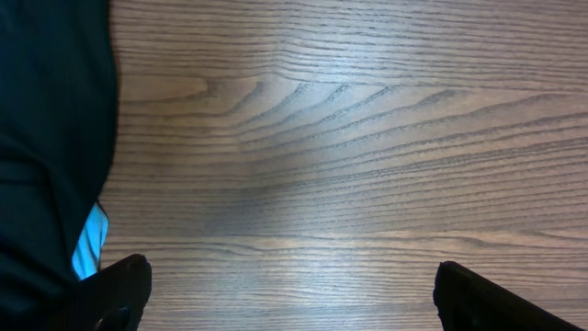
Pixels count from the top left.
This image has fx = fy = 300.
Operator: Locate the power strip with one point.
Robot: Not visible.
